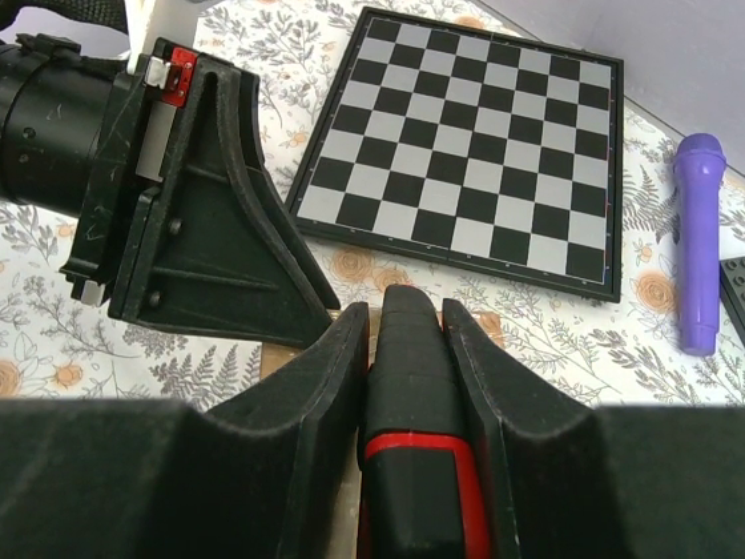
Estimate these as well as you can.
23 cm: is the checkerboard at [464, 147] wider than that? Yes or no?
Yes.
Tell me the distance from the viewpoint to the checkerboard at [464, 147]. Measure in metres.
0.532 m.
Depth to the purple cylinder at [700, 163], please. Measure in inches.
Roughly 20.4 in from the viewpoint.
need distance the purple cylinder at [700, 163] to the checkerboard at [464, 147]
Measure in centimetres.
Looks like 23.5 cm.
